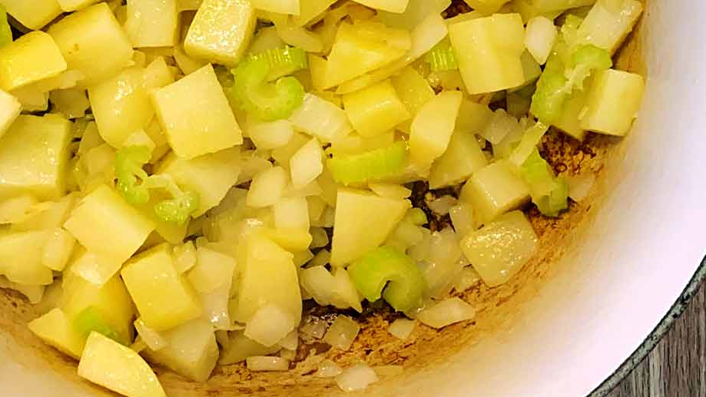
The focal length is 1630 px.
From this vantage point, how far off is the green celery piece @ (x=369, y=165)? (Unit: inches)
around 16.1 inches
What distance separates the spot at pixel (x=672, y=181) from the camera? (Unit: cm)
around 38.5 centimeters
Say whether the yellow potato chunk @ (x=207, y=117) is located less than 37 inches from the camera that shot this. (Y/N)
Y
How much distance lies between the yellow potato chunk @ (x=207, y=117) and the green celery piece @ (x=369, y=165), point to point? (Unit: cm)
around 4.3 centimeters
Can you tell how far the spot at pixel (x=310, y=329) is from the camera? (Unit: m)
around 0.426 meters
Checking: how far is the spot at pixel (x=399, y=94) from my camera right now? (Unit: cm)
around 41.7 centimeters
